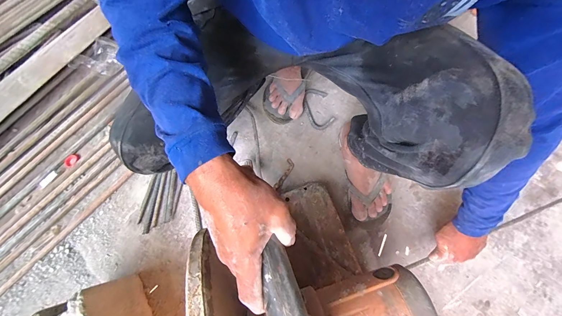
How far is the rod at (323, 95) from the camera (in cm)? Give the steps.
Edge pixels: (310, 88), (324, 129)
True size ≈ 11.5 cm
Apparent size = √((324 − 310)² + (129 − 88)²) = 43 px
Focal length ≈ 270 px
Depth = focal length × true size / apparent size = 270 × 11.5 / 43 = 72.2 cm
